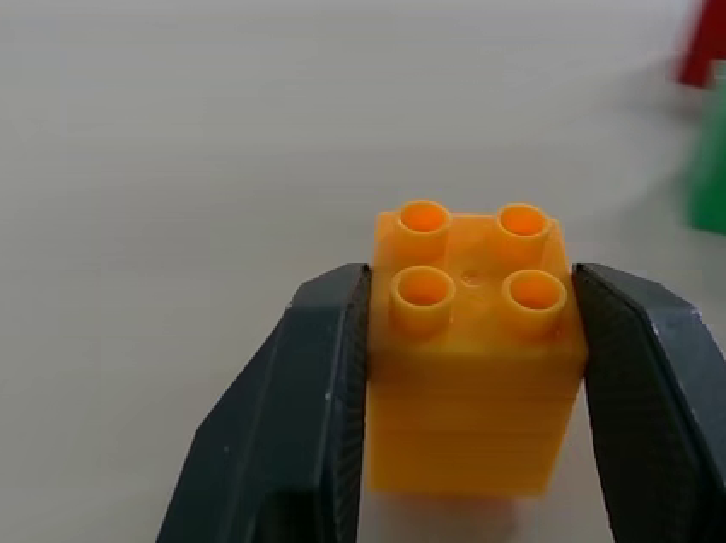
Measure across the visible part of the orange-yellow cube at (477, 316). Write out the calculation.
True size ≈ 4.5 cm
Edge pixels: (471, 501), (481, 214)
Size in pixels = √((481 - 471)² + (501 - 214)²) = 287 px
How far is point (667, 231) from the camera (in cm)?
18.1
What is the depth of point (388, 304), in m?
0.097
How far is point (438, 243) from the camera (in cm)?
10.4
